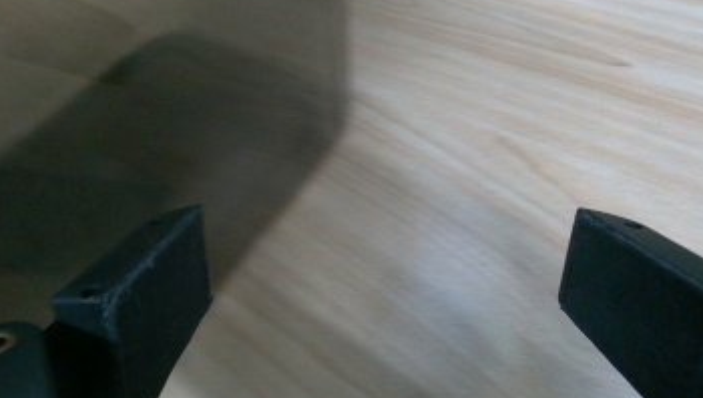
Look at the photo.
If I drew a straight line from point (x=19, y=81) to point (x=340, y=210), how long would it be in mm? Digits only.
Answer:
184
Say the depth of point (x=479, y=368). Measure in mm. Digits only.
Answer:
119
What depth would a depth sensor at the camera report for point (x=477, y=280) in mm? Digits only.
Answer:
133
